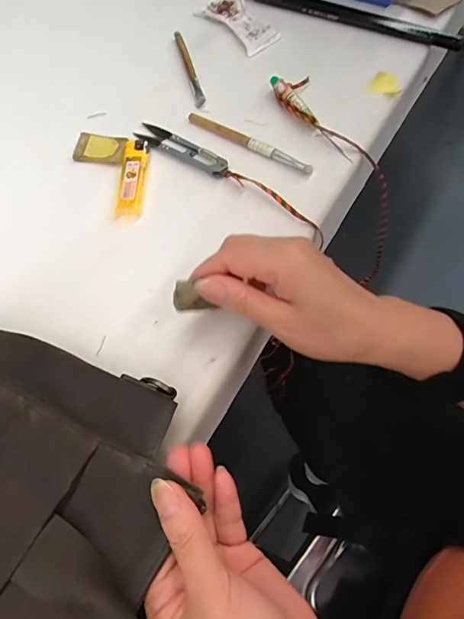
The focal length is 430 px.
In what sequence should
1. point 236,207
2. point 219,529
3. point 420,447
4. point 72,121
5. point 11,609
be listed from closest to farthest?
point 11,609 → point 219,529 → point 236,207 → point 72,121 → point 420,447

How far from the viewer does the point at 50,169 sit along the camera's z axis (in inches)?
15.56

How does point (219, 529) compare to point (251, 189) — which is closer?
point (219, 529)

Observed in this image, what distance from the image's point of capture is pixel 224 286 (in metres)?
0.269

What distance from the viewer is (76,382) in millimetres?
257

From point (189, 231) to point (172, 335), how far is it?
9.3 cm

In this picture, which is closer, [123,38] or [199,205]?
[199,205]

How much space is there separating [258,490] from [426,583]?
2.712ft

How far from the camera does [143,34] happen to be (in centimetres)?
48.6

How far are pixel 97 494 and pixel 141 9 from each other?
525 millimetres

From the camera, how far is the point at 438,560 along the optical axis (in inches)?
13.92

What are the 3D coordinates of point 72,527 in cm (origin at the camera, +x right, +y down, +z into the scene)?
(-8.6, 11.7, 23.2)

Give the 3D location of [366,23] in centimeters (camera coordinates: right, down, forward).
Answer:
(14.2, -30.1, 45.3)

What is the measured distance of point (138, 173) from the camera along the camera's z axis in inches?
14.83

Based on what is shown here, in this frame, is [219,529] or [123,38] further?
[123,38]

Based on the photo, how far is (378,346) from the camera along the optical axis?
26.5 cm

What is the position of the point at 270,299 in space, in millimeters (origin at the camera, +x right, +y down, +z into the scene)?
(24, -6, 267)

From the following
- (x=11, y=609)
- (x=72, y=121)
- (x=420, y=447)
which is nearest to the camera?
(x=11, y=609)

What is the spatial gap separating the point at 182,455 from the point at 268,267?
0.407 ft

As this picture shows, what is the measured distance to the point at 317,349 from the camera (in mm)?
268

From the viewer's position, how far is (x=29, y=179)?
392 millimetres

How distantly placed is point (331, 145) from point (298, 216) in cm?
8.7

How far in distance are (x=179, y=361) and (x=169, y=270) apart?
7.7 cm
